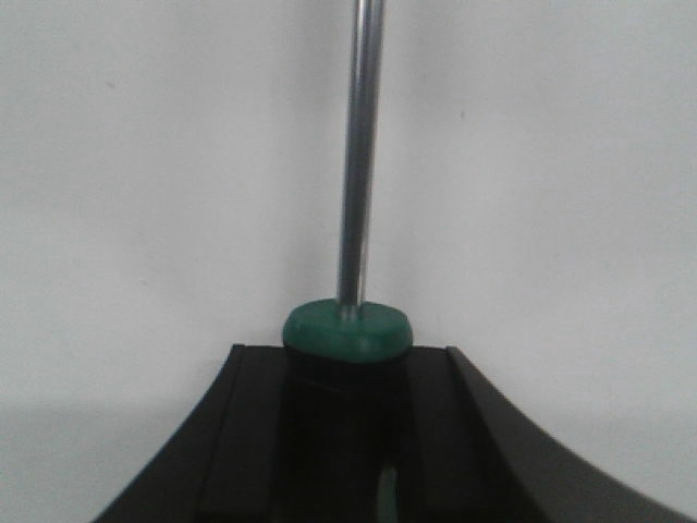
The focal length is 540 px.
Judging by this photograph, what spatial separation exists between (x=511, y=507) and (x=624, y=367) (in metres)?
0.08

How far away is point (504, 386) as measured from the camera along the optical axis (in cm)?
13.5

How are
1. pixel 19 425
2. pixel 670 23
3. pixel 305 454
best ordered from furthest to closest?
pixel 19 425, pixel 670 23, pixel 305 454

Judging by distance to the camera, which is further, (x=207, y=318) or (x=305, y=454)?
(x=207, y=318)

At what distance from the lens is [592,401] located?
131mm

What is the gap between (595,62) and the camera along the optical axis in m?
0.13

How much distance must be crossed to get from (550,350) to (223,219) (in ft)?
0.29

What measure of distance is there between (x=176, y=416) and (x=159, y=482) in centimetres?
7.8

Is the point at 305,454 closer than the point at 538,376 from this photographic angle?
Yes

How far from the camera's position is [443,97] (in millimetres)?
133

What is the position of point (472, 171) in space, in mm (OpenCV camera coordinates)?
(32, -18, 136)

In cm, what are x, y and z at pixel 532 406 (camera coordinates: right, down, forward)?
(4.6, 4.0, 13.4)

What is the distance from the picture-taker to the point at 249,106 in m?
0.14

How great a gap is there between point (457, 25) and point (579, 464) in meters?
0.10

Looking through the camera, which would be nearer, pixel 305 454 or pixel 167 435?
pixel 305 454

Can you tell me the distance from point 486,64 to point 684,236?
0.207ft

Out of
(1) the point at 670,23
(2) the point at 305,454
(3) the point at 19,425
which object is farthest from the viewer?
(3) the point at 19,425

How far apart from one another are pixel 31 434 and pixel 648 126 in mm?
176

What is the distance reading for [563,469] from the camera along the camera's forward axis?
70mm

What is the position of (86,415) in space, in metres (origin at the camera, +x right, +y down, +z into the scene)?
(-0.071, 0.047, 0.148)

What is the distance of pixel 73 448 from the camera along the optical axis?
150mm

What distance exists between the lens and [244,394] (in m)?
0.09

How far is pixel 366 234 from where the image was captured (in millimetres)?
103
